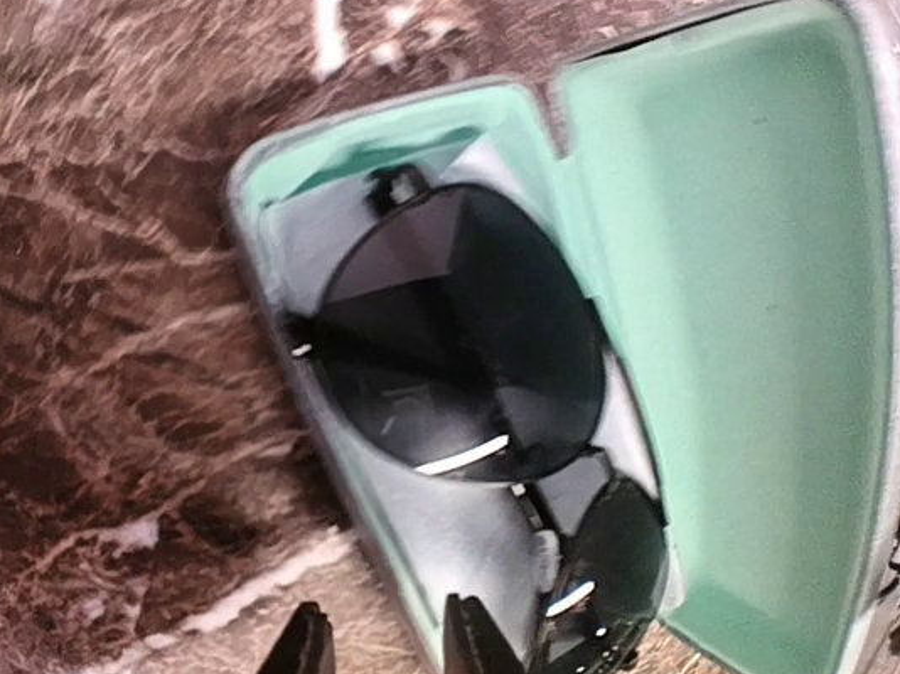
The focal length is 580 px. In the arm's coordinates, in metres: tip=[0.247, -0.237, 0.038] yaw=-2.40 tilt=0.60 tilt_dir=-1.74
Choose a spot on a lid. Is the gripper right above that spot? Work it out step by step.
Lid: at (737, 203)
Where the gripper would land: (329, 561)
Error right in the image ≈ 0.060 m
Error up in the image ≈ 0.073 m
Image right, in the arm's axes = (cos(yaw), sin(yaw)) = (cos(-2.40), sin(-2.40)) = (-0.737, -0.675)
Image up, in the arm's axes = (-sin(yaw), cos(yaw)) = (0.675, -0.737)
Move = error right × image right + error up × image up = 0.060 × (-0.737, -0.675) + 0.073 × (0.675, -0.737) = (0.005, -0.094) m
New position = tip + move = (0.247, -0.237) + (0.005, -0.094) = (0.252, -0.331) m
Distance to move = √(0.005² + (-0.094)²) = 0.094 m
Lined up (within 0.02 m)? 0.094 ≥ 0.02, so no
